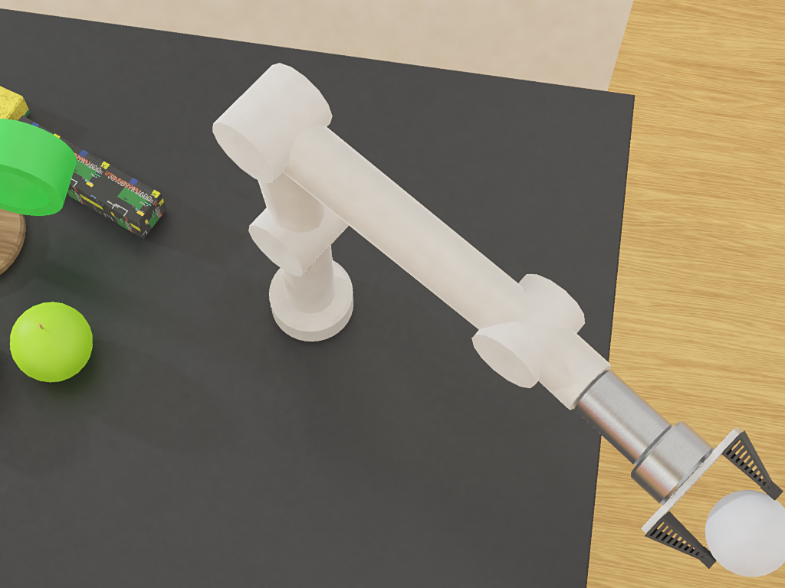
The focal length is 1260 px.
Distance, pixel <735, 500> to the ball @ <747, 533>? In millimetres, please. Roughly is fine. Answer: In the real scene, pixel <735, 500> and the ball @ <747, 533> are separated by 29 mm, point to point.
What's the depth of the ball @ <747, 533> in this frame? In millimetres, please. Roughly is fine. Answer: Seen from the camera, the ball @ <747, 533> lies at a depth of 952 mm.
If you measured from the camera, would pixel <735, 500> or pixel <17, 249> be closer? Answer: Of pixel <17, 249> and pixel <735, 500>, the one nearer the lens is pixel <735, 500>.
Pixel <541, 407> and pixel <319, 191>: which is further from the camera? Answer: Depth comparison of pixel <541, 407> and pixel <319, 191>: the farther is pixel <541, 407>.
